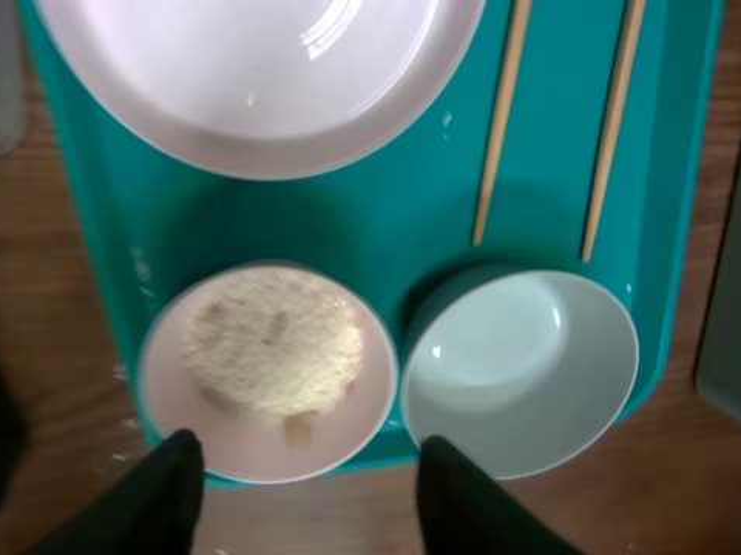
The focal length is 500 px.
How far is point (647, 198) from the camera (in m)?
0.265
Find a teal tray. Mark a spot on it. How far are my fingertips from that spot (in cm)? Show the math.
Where the fingertips would meet: pixel (307, 456), depth: about 9.5 cm
Teal tray: pixel (374, 221), depth: about 26.1 cm
Ahead = object depth - fingertip depth = 26.1 - 9.5 = 16.6 cm
Right of the fingertips: about 3.3 cm
Down from the fingertips: about -6.4 cm
Total distance = sqrt(ahead^2 + right^2 + down^2) = sqrt(16.6^2 + 3.3^2 + (-6.4)^2) = 18.1 cm
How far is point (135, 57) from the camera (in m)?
0.221
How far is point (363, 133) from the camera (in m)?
0.232
